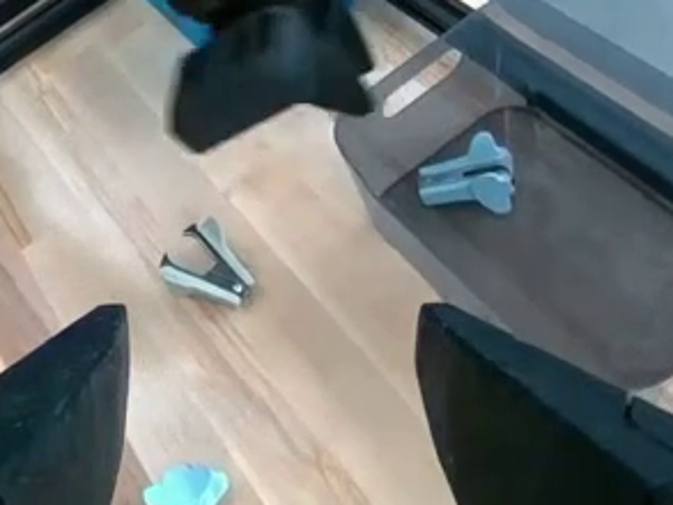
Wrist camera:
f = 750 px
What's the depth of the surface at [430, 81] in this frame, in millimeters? 432
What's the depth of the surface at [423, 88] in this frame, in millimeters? 430
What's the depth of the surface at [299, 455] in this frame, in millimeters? 401
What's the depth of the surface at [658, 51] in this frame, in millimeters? 1552
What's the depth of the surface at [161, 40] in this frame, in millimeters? 571
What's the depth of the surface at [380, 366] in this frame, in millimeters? 418
